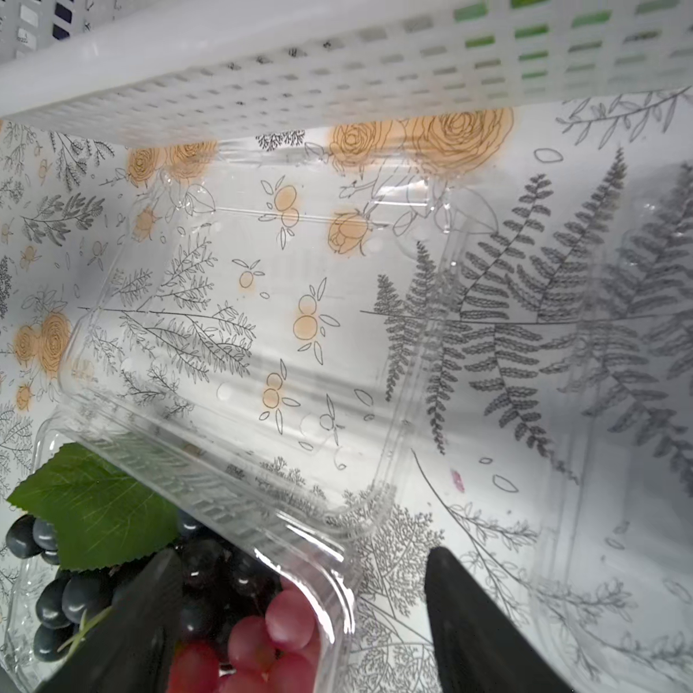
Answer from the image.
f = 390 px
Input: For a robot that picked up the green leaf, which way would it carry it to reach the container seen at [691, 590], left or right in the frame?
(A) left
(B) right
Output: B
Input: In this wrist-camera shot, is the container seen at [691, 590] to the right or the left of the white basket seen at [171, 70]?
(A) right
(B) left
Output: A
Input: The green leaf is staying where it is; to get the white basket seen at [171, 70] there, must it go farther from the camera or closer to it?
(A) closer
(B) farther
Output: B
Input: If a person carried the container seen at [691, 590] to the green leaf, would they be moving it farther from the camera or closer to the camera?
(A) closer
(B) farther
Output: B
